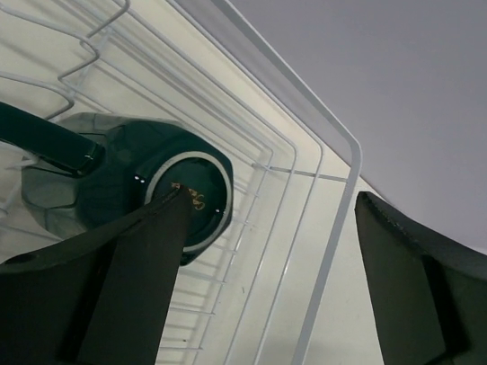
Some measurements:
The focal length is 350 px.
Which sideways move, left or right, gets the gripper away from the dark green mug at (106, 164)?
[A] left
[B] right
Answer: [B]
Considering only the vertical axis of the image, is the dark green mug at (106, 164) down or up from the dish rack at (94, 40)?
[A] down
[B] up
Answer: [A]
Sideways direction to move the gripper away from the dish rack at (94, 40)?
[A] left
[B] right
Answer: [B]
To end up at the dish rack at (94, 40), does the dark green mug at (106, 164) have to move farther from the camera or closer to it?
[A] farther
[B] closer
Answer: [A]
